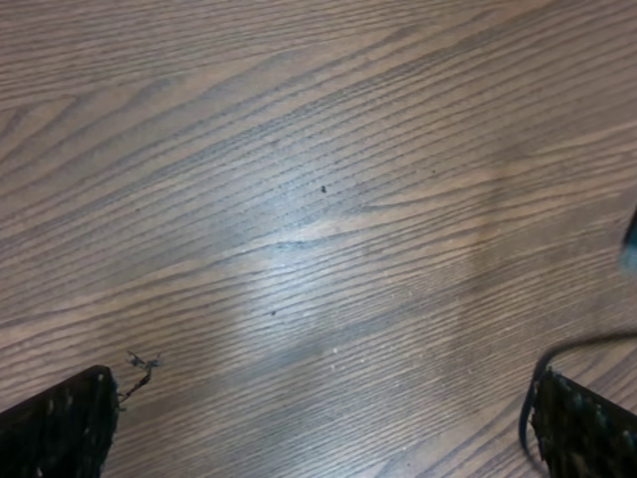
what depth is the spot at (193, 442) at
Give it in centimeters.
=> 26 cm
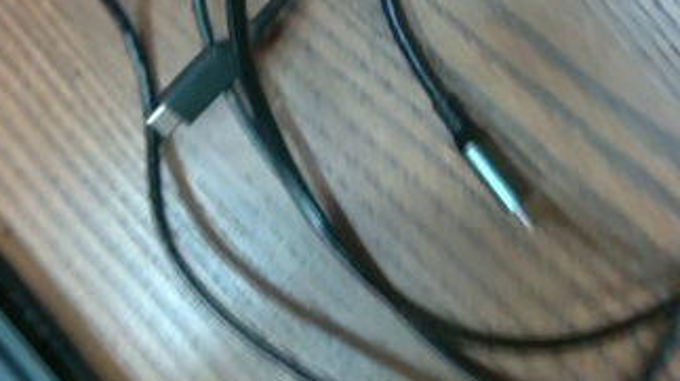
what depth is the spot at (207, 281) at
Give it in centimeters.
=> 23 cm
